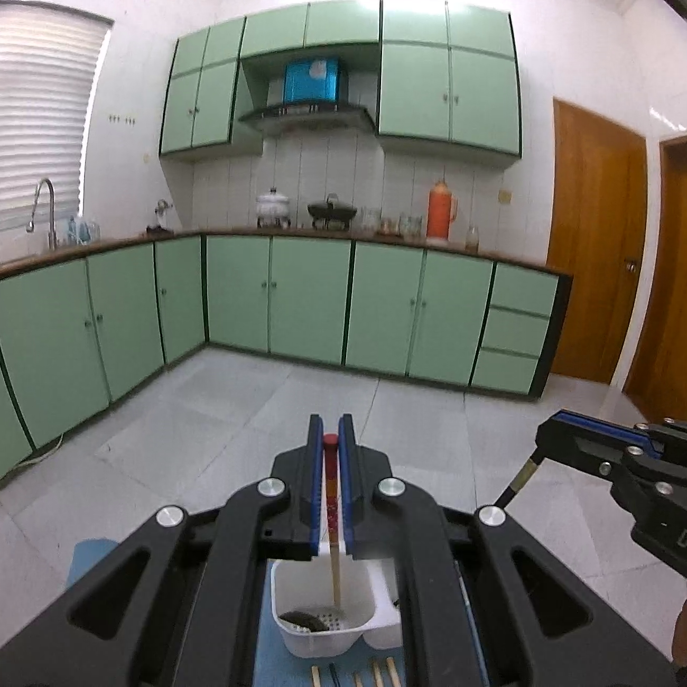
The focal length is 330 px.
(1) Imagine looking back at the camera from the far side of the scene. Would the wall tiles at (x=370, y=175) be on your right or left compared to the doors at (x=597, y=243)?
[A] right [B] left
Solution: A
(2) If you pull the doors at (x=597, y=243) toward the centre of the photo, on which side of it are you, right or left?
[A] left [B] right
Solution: A
